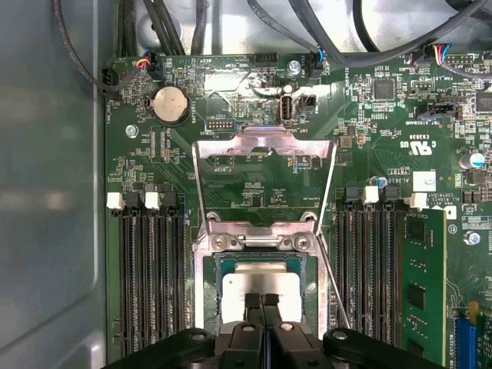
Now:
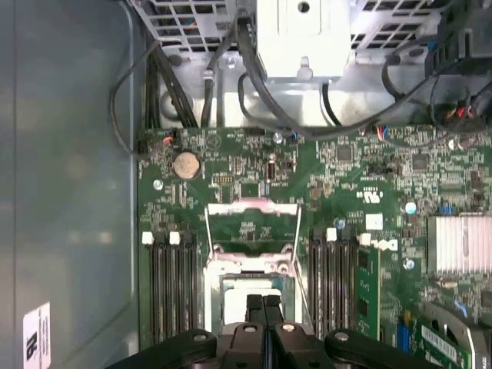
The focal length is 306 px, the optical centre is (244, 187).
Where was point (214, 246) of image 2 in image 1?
[207, 214]
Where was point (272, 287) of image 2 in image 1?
[287, 269]
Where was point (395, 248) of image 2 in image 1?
[453, 217]
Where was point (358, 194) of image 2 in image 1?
[403, 144]
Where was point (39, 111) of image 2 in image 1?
out of view
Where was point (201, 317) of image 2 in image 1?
[189, 312]
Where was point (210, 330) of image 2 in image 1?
[202, 328]
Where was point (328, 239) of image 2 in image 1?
[367, 201]
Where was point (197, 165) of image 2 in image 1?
[184, 104]
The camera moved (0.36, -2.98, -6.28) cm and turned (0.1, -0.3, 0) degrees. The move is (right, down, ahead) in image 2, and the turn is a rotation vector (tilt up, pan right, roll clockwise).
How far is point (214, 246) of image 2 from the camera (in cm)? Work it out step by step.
Match in image 1: (207, 214)
Lens distortion: small
With the camera's turn undone = (207, 214) rotated by (-0.1, 0.3, 0) degrees = (209, 215)
Shift in y = 215 - 246 = -31 px
Pixels from centre = 215 - 187 = 28 px
Depth = (focal length * move down - pixels from centre * move ahead) / shift = (306 * (-2.98) - 28 * (-6.28)) / (-31) = (-911.88 - (-175.84)) / (-31) = -736.04 / (-31) = 23.7 cm
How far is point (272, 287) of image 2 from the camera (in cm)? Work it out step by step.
Match in image 1: (287, 269)
Lens distortion: small
With the camera's turn undone = (287, 269) rotated by (-0.1, 0.3, 0) degrees = (289, 270)
Shift in x = 289 - 272 = 17 px
Pixels from centre = 289 - 244 = 45 px
Depth = (focal length * move right - pixels from centre * move ahead) / shift = (306 * 0.36 - 45 * (-6.28)) / 17 = (110.16 - (-282.6)) / 17 = 392.76 / 17 = 23.1 cm
